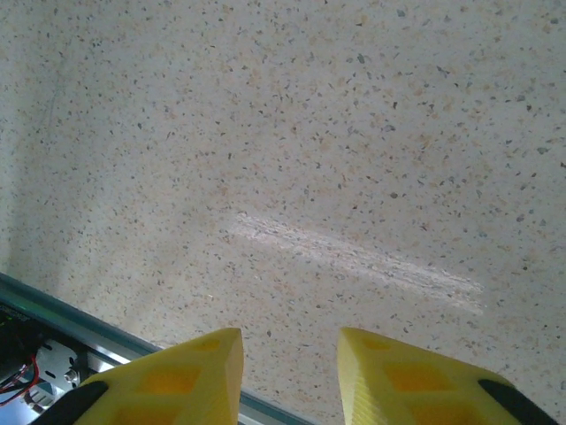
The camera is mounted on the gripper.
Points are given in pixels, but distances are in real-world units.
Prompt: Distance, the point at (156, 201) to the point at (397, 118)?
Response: Roughly 7.0 inches

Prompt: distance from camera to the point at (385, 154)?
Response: Roughly 7.4 inches

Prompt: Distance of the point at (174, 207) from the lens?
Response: Roughly 10.0 inches

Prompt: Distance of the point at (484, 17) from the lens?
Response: Roughly 6.1 inches

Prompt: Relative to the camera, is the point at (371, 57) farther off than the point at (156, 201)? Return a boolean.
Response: False

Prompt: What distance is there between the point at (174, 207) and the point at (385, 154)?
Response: Roughly 6.0 inches

